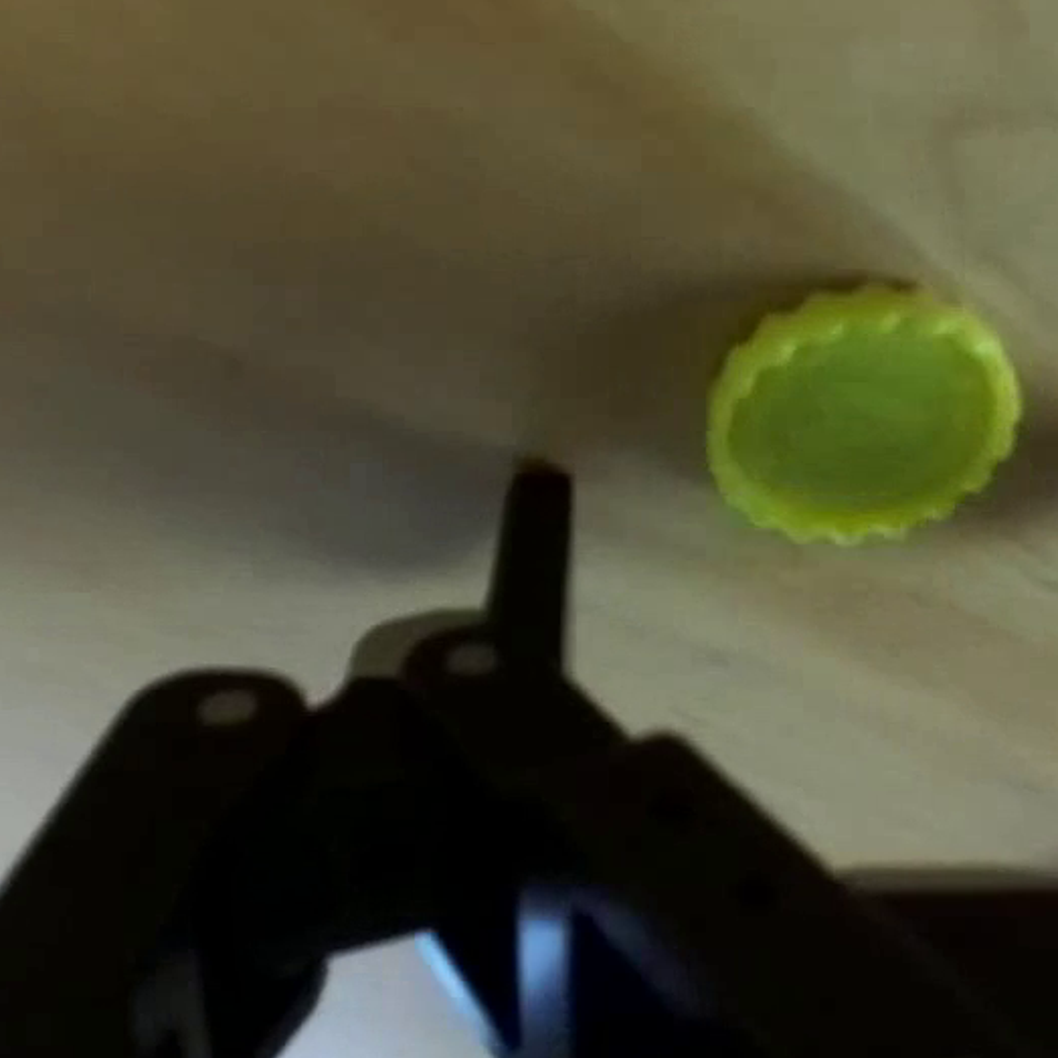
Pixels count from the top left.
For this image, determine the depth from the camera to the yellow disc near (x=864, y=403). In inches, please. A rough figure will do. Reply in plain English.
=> Seen from the camera, the yellow disc near (x=864, y=403) lies at a depth of 6 inches.
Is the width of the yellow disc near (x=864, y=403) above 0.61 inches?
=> yes
